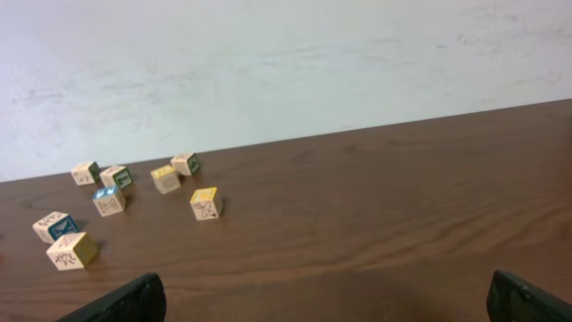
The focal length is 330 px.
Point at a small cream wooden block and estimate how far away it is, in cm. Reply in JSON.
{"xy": [73, 251], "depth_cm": 36.1}
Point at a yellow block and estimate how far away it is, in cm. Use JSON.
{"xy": [205, 193], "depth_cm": 42.4}
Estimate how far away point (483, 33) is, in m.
0.55
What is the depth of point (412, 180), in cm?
44.8
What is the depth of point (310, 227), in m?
0.39
